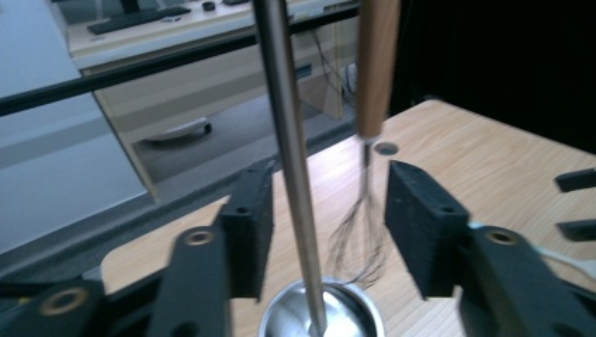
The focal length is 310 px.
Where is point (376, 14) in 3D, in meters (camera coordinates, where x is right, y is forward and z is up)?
(0.037, 0.144, 0.073)

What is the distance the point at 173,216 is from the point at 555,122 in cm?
167.3

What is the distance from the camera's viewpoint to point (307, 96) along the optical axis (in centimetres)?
208.6

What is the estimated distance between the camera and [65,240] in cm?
131.6

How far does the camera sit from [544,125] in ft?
4.165

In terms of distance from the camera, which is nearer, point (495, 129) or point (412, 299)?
point (412, 299)

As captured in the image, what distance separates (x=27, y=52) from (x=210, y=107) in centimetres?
66.3

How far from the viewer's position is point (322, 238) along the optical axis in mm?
469

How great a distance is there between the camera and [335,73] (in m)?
1.741

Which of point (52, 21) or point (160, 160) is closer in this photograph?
point (52, 21)

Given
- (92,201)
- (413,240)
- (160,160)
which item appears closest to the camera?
(413,240)

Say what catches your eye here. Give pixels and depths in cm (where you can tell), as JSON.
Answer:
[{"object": "thin pole", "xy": [287, 141], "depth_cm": 18.9}, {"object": "wires", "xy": [357, 238]}]

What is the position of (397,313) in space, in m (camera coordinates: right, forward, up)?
(0.118, 0.365, -0.175)

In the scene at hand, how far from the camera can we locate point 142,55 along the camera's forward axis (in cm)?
116.7

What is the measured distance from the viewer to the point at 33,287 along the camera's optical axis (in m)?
1.074

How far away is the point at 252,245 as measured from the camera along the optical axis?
0.248 ft

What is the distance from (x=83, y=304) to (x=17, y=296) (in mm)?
1425

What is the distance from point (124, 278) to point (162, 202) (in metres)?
1.096
